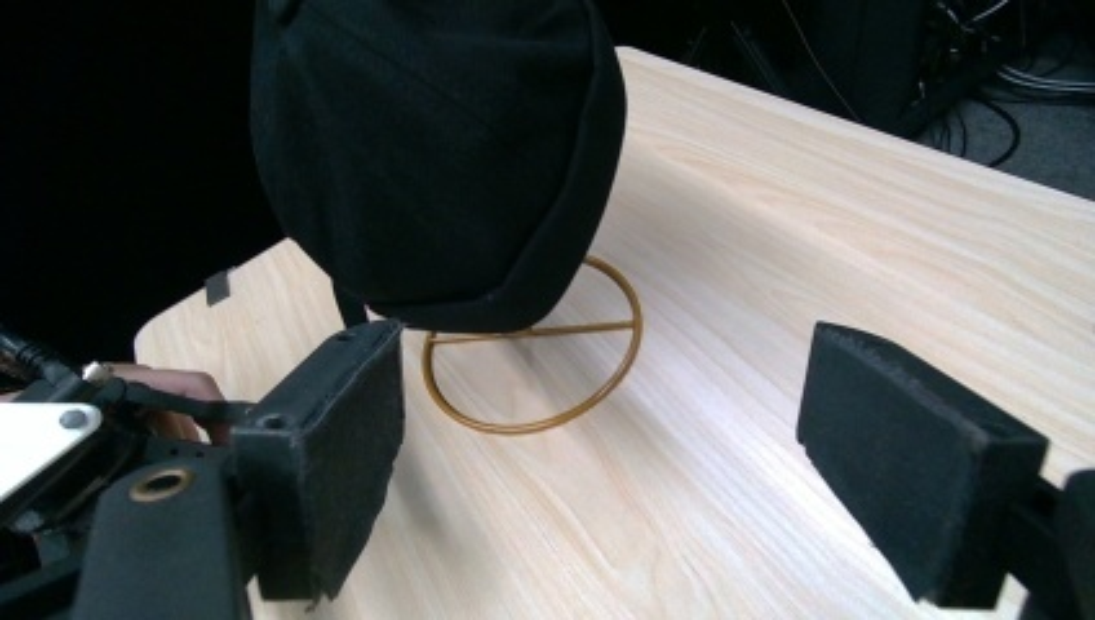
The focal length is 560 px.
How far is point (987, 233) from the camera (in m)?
0.35
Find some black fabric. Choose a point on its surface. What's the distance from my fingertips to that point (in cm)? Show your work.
Where the fingertips would meet: pixel (590, 353), depth ≈ 11.2 cm
Black fabric: pixel (440, 109), depth ≈ 19.1 cm
Forward = object depth − fingertip depth = 19.1 − 11.2 = 7.9 cm
Right of the fingertips ≈ -4.5 cm
Down from the fingertips ≈ -7.7 cm
Total distance = √(forward² + right² + down²) = √(7.9² + (-4.5)² + (-7.7)²) = 11.9 cm
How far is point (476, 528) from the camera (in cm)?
31.5
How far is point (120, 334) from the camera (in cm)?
111.0
